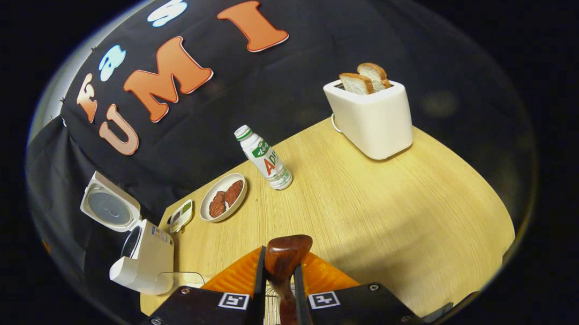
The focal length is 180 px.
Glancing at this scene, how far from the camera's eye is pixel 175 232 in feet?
1.65

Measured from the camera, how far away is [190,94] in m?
0.52

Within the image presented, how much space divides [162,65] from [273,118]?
525 mm

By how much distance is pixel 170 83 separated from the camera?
466 millimetres

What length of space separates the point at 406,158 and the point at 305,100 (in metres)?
0.42

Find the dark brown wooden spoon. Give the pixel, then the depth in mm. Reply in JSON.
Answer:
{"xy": [283, 268], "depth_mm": 96}

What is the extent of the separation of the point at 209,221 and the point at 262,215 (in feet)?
0.60

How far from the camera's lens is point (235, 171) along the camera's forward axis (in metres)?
0.65

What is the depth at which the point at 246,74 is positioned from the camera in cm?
50.6

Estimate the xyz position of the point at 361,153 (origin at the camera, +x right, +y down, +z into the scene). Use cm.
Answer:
(17.0, -2.5, 37.7)

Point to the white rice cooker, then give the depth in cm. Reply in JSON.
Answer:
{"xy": [147, 257], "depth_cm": 26.5}

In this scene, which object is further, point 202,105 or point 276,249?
point 202,105

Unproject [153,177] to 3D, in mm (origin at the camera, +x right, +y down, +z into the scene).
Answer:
(-750, 80, 723)

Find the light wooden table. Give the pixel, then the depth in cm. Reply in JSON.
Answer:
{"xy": [388, 207], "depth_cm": 24.4}

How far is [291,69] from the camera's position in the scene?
511 millimetres

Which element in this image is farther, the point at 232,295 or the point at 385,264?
the point at 385,264

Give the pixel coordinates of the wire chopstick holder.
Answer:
(269, 311)

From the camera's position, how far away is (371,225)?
23.6 centimetres

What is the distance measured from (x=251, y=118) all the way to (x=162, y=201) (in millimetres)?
810

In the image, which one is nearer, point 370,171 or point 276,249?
point 276,249

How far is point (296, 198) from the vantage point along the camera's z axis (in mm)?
374
